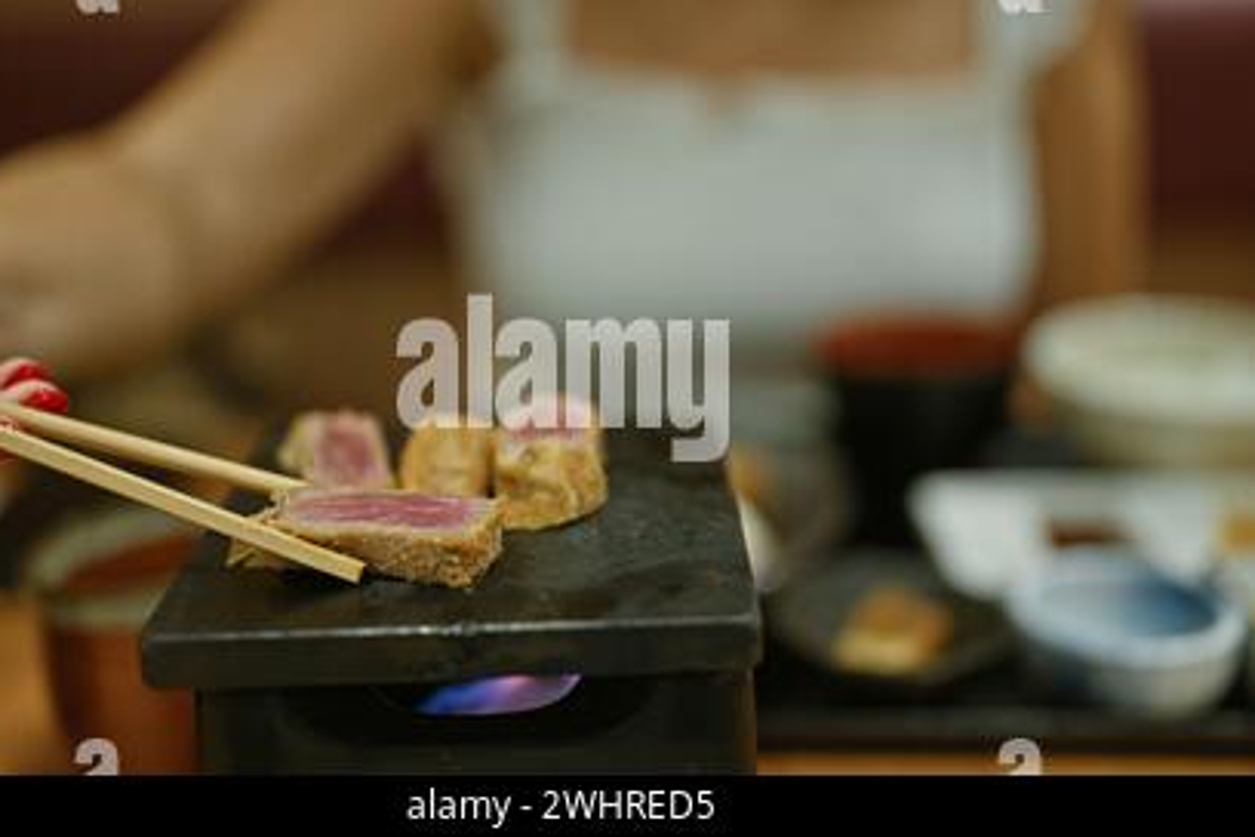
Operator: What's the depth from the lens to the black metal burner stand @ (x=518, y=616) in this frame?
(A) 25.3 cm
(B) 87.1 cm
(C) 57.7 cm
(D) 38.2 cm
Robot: C
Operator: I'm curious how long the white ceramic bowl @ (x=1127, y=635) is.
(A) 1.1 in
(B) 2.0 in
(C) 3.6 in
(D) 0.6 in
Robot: C
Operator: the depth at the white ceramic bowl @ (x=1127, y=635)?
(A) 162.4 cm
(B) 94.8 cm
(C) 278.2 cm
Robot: B
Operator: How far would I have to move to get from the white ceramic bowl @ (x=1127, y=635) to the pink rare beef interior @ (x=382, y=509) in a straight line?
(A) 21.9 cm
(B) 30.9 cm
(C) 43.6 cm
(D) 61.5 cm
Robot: C
